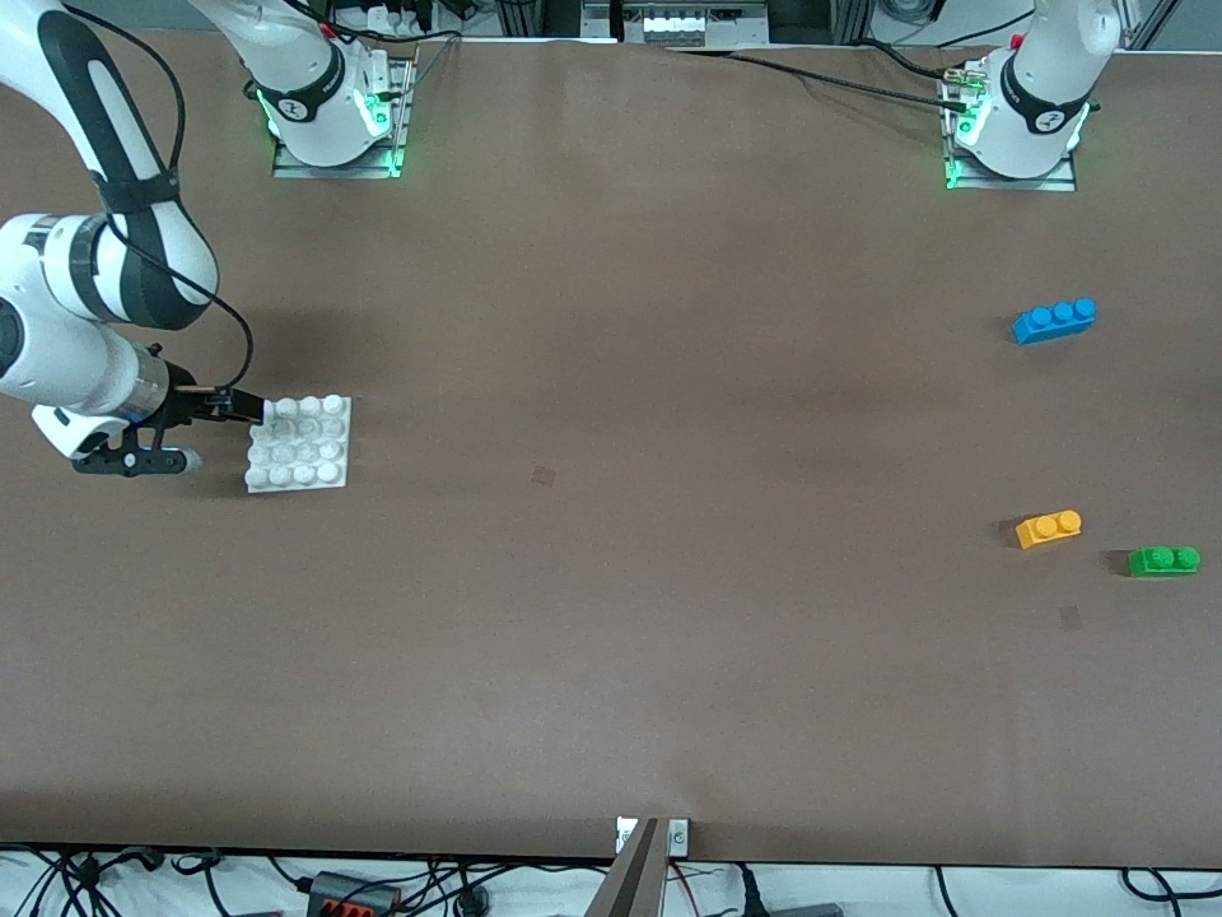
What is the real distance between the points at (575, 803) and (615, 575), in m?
0.274
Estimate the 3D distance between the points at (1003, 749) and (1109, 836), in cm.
14.8
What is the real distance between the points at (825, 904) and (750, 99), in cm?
112.3
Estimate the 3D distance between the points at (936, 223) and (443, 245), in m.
0.732
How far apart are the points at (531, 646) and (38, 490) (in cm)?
69.6
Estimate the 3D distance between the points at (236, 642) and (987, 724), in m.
0.932
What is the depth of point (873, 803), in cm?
97.6
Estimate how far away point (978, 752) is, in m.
0.993
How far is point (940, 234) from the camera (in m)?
1.225
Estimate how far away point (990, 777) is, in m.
0.982
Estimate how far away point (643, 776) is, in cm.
98.8
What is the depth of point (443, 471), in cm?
111.3
